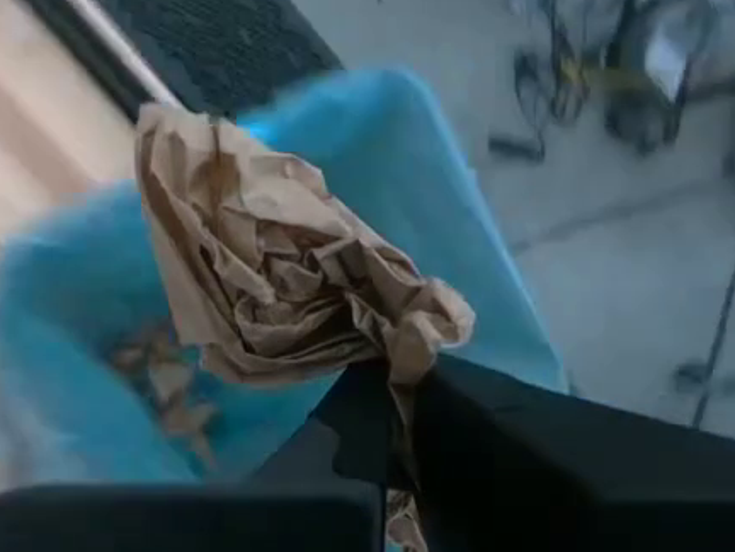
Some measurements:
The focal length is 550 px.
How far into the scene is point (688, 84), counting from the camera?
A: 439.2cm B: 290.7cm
B
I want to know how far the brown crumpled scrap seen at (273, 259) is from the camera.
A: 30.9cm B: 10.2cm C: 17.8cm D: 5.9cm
B
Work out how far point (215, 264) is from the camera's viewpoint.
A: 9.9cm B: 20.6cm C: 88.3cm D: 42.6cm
A
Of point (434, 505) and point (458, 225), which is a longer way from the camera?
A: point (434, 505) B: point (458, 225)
B
